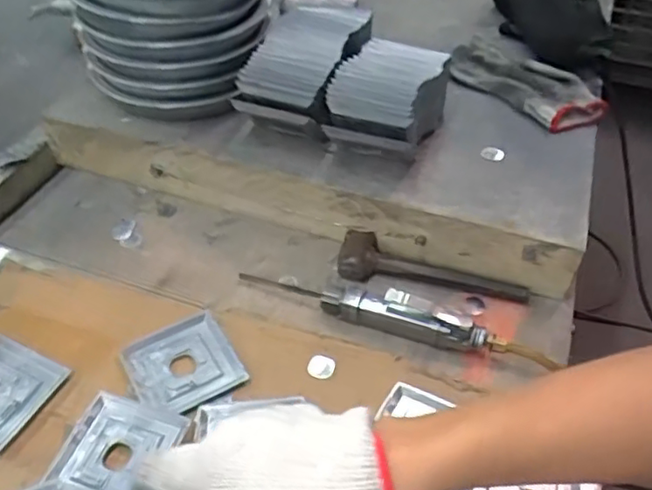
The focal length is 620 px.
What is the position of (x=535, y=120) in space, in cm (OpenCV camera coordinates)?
(23.4, -13.9, 69.5)

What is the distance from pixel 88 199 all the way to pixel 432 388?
44.4 centimetres

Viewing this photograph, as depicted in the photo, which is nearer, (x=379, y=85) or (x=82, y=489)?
(x=82, y=489)

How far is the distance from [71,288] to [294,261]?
226mm

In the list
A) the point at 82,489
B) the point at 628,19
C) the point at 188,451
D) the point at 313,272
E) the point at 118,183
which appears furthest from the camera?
the point at 628,19

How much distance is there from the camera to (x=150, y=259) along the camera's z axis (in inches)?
25.69

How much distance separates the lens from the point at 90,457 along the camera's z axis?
19.18 inches

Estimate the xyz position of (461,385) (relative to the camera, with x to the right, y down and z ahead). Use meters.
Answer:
(0.117, 0.122, 0.539)

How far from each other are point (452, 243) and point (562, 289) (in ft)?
0.373

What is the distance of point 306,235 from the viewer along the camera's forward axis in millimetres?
669

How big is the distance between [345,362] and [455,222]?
0.548 ft

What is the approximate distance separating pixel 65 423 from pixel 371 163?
1.225 feet

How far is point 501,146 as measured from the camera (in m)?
0.664

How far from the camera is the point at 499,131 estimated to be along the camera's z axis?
2.249 feet

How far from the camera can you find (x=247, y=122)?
2.238ft

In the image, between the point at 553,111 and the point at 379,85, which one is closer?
the point at 379,85

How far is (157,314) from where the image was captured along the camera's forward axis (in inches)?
23.59

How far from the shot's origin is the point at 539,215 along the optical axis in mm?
583

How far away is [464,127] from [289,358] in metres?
0.327

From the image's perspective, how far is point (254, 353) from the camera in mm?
563

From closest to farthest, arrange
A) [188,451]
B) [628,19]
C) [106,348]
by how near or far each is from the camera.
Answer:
1. [188,451]
2. [106,348]
3. [628,19]

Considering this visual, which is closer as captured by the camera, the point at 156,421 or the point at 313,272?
the point at 156,421

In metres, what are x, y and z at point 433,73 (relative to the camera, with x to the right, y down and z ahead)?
(0.106, -0.168, 0.612)
